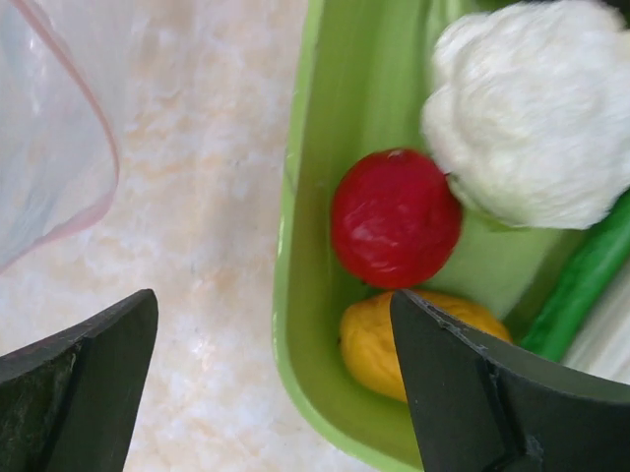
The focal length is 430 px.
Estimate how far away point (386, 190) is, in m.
0.210
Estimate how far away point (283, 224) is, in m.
0.218
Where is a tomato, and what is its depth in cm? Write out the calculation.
Position in the image: (396, 208)
Edges: (360, 159), (425, 279)
Apparent span = sqrt((425 - 360)**2 + (279 - 159)**2) = 136 px
True span ~ 7.1 cm
Distance from the camera = focal length * true span / apparent span = 430 * 7.1 / 136 = 22.4 cm
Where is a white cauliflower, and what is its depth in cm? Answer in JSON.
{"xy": [552, 120], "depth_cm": 17.8}
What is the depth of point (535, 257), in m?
0.247
